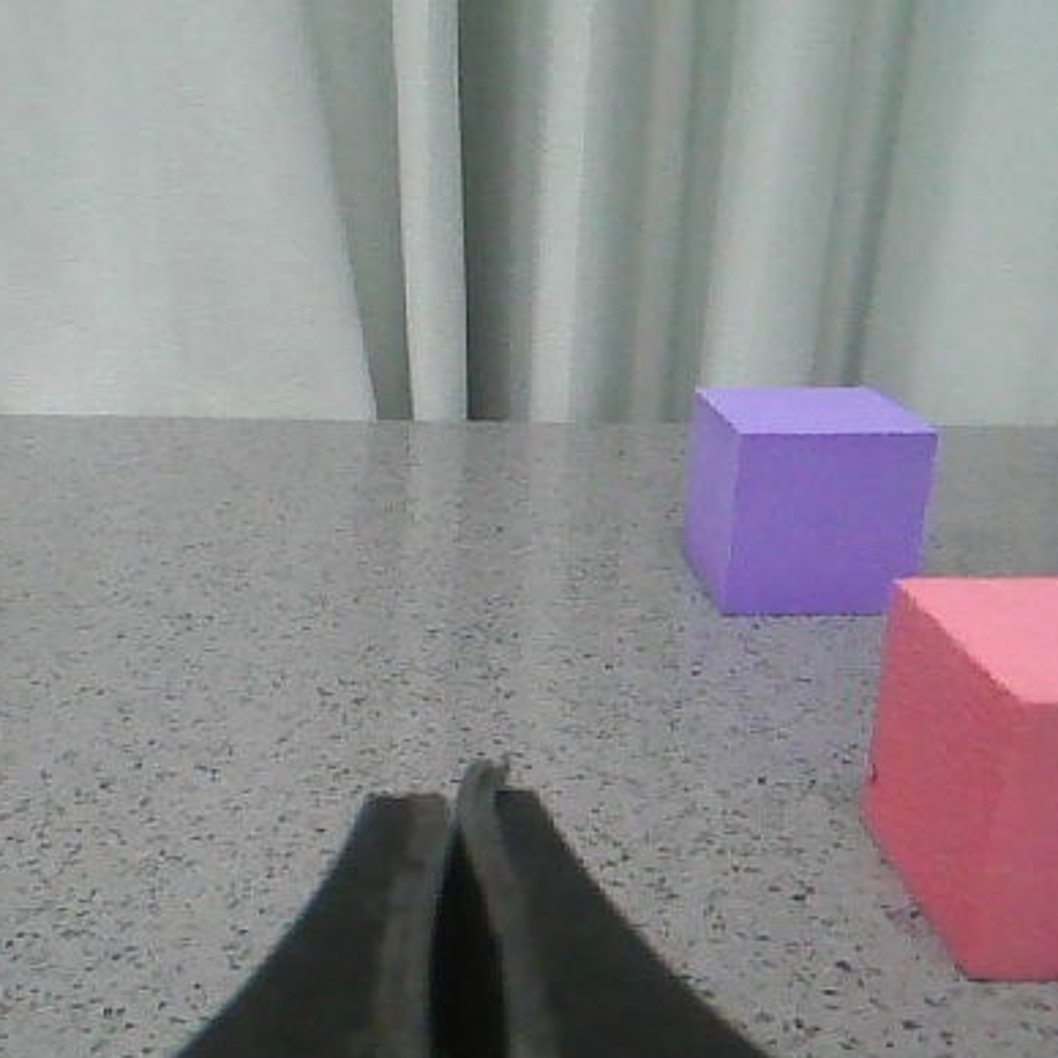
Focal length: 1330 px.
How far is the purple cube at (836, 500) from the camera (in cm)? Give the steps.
Actual size: about 8.0 cm
Edge pixels: (685, 500), (925, 500)
Size in the image = 925 - 685 = 240 px
Depth = focal length * actual size / size in the image = 1330 * 8.0 / 240 = 44.3 cm
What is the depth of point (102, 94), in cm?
60.0
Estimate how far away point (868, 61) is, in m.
0.627
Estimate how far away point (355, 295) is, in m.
0.639
